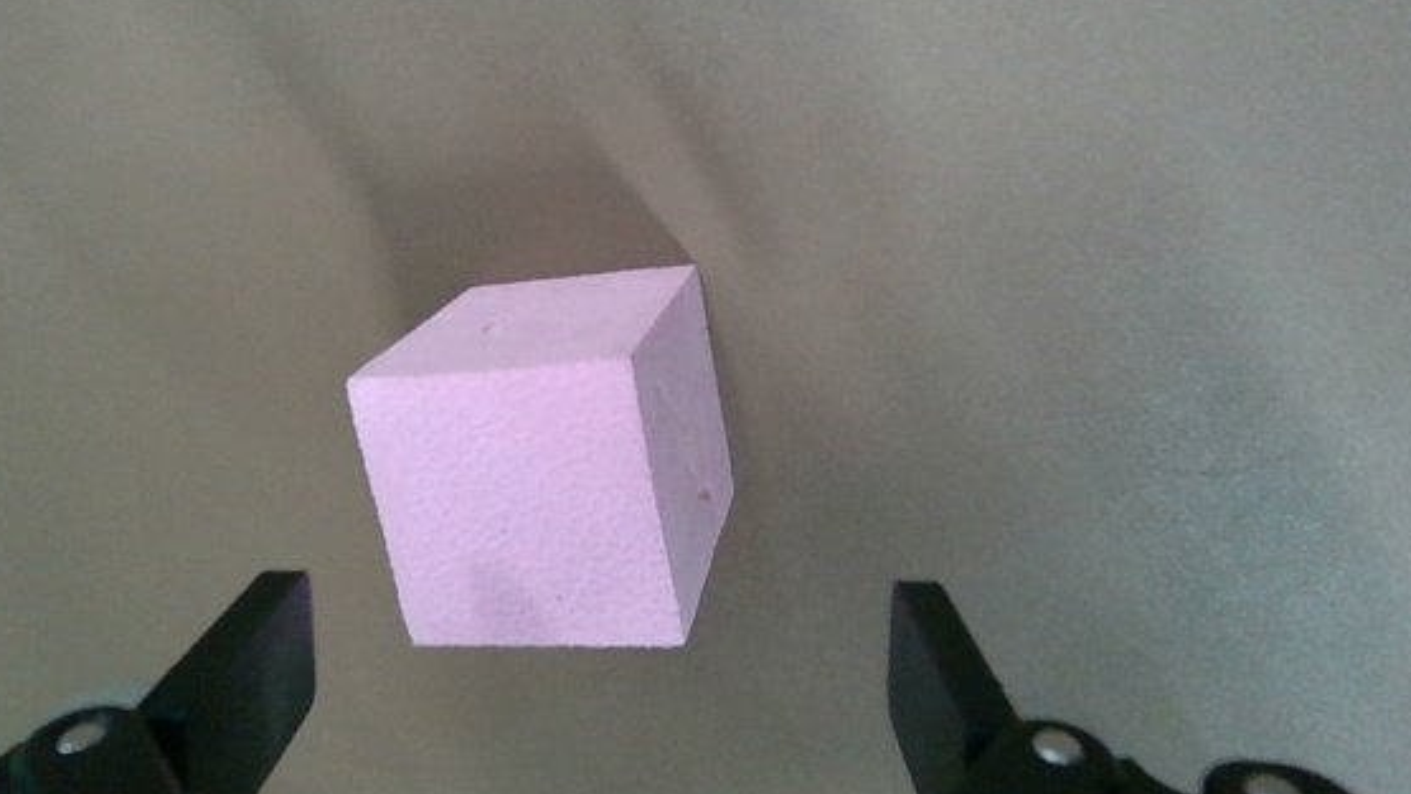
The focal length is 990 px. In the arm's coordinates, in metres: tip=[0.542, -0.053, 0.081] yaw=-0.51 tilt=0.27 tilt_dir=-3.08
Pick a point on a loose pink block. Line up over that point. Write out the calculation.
Loose pink block: pixel (544, 462)
Spot straight below the gripper: (640, 554)
Gap right in the picture ≈ -0.018 m
Gap up in the picture ≈ 0.018 m
Picture right, in the arm's axes = (cos(yaw), sin(yaw)) = (cos(-0.51), sin(-0.51)) = (0.873, -0.488)
Picture up, in the arm's axes = (-sin(yaw), cos(yaw)) = (0.488, 0.873)
Move = gap right × picture right + gap up × picture up = -0.018 × (0.873, -0.488) + 0.018 × (0.488, 0.873) = (-0.007, 0.024) m
New position = tip + move = (0.542, -0.053) + (-0.007, 0.024) = (0.535, -0.029) m
Distance to move = √((-0.007)² + 0.024²) = 0.025 m
Already lined up (within 0.02 m)? 0.025 ≥ 0.02, so no
